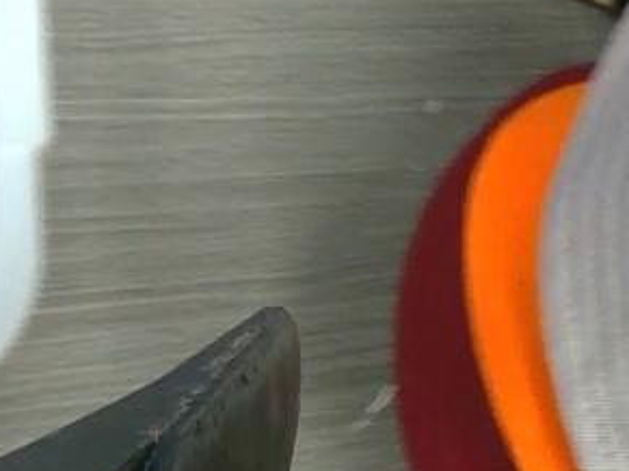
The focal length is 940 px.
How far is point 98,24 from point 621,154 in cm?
22.6

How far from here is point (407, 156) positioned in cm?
37.7

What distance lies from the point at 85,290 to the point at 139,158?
5.1 centimetres

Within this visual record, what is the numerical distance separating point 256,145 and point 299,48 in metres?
0.045

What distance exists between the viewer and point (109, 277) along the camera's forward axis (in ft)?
1.133

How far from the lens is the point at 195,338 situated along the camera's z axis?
34.7cm

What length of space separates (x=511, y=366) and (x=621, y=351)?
0.094ft

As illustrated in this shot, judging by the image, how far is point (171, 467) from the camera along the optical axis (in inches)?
3.64

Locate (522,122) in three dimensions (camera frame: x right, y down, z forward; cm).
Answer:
(5.7, -3.1, 24.8)

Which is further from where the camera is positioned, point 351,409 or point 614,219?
point 351,409

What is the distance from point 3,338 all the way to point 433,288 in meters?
0.102

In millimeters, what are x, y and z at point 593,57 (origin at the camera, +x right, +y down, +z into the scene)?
(125, -80, 404)

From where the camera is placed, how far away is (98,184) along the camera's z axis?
0.351 metres

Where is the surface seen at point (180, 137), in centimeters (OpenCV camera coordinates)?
(-4.7, -3.7, 36.1)

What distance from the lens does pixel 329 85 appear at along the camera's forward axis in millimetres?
376

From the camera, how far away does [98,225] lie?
34.9 cm

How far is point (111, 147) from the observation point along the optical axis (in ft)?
1.165

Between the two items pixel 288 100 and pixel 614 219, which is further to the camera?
pixel 288 100

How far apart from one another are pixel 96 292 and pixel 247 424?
234mm

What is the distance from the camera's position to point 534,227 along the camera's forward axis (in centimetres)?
22.3
